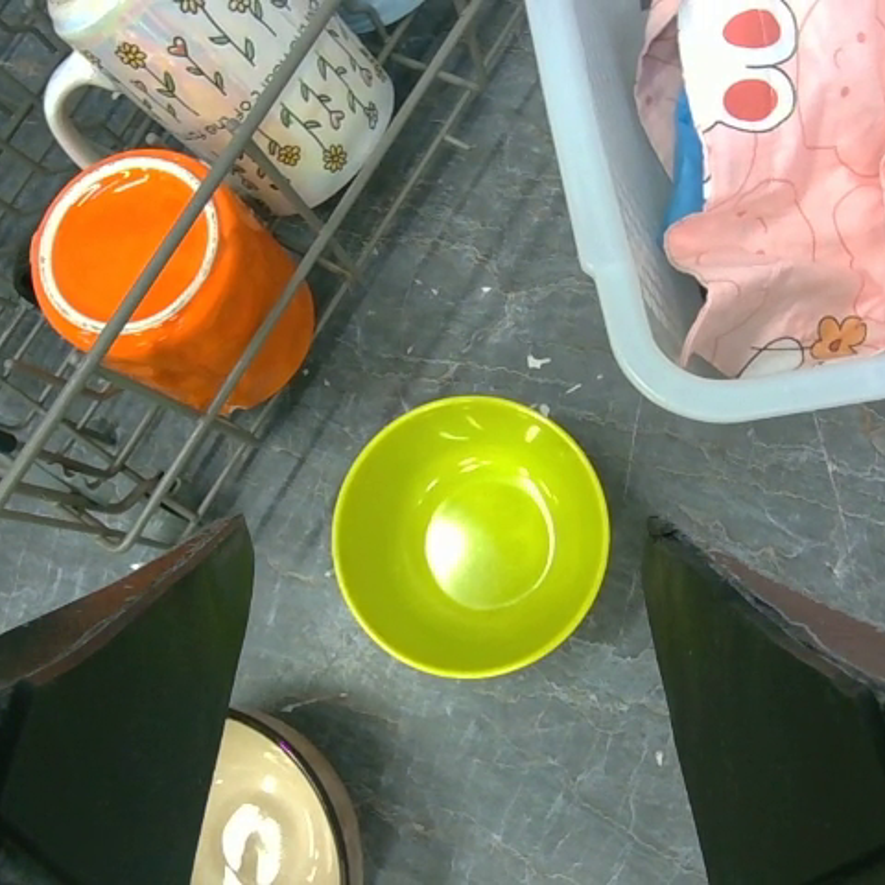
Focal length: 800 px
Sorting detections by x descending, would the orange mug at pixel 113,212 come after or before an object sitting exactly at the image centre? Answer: after
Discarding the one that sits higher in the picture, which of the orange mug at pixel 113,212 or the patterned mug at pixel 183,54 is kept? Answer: the orange mug
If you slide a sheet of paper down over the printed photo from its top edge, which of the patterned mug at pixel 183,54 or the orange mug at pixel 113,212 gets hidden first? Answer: the patterned mug
